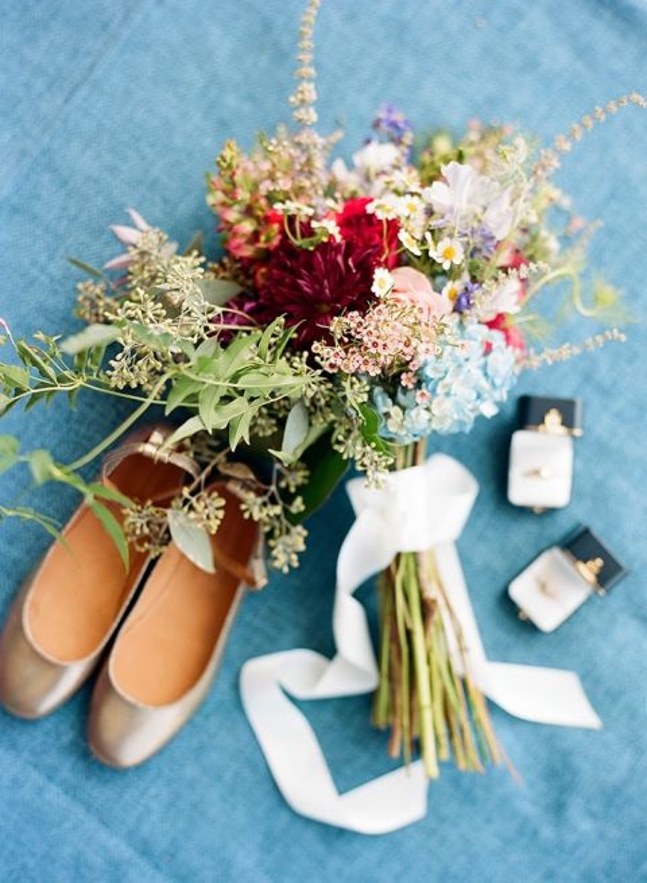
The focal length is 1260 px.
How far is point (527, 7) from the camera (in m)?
0.977
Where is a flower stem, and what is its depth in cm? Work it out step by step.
Location: (421, 670)
Edge pixels: (410, 554), (434, 778)
Size in pixels = sqrt((434 - 410)^2 + (778 - 554)^2) = 225 px
Real size: about 16.2 cm
Depth = focal length * real size / size in pixels = 1260 * 16.2 / 225 = 90.7 cm
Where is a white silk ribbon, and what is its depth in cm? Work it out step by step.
Location: (353, 662)
Edge pixels: (321, 821), (464, 468)
Size in pixels = sqrt((464 - 321)^2 + (821 - 468)^2) = 381 px
Real size: about 28.5 cm
Depth = focal length * real size / size in pixels = 1260 * 28.5 / 381 = 94.3 cm
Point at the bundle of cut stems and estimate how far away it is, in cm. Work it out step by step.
Location: (427, 666)
Edge pixels: (398, 450), (438, 774)
Size in pixels = sqrt((438 - 398)^2 + (774 - 450)^2) = 326 px
Real size: about 23.9 cm
Depth = focal length * real size / size in pixels = 1260 * 23.9 / 326 = 92.4 cm
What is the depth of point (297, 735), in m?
0.947
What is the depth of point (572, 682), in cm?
95.9
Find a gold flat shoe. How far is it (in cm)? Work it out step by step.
Location: (171, 643)
Edge pixels: (104, 762), (241, 516)
Size in pixels = sqrt((241 - 104)^2 + (762 - 516)^2) = 282 px
Real size: about 20.5 cm
Depth = focal length * real size / size in pixels = 1260 * 20.5 / 282 = 91.6 cm
